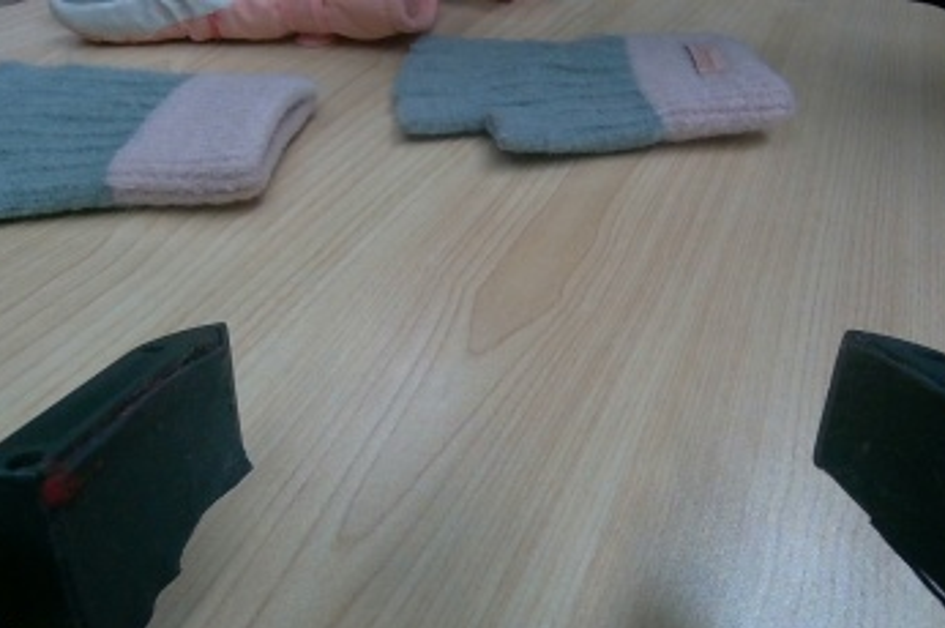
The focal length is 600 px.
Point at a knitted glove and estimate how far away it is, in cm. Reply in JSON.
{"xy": [602, 94], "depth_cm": 24.1}
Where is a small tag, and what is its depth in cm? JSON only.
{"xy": [708, 58], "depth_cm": 25.0}
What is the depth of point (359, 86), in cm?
27.4
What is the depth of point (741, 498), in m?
0.132
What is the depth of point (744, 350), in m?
0.163
